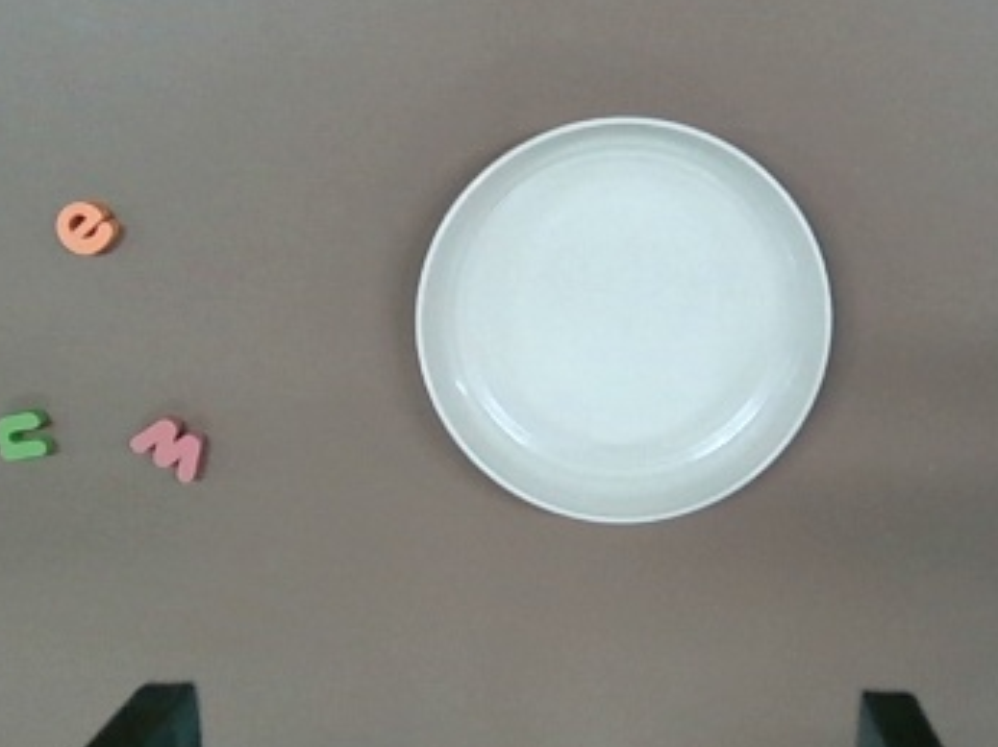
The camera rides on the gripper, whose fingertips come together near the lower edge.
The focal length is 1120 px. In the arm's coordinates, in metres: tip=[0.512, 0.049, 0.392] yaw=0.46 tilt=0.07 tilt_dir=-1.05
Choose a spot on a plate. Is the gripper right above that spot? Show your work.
Plate: pixel (621, 318)
Going straight down, the gripper lands at: (579, 285)
Gap right in the image: about 0.021 m
Gap up in the image: about -0.017 m
Image right, in the arm's axes = (cos(yaw), sin(yaw)) = (cos(0.46), sin(0.46)) = (0.896, 0.444)
Image up, in the arm's axes = (-sin(yaw), cos(yaw)) = (-0.444, 0.896)
Move = gap right * image right + gap up * image up = 0.021 * (0.896, 0.444) + (-0.017) * (-0.444, 0.896) = (0.026, -0.006) m
Goal = tip + move = (0.512, 0.049) + (0.026, -0.006) = (0.538, 0.043) m
Distance to move = sqrt(0.026^2 + (-0.006)^2) = 0.027 m
Lined up (within 0.02 m)? 0.027 >= 0.02, so no
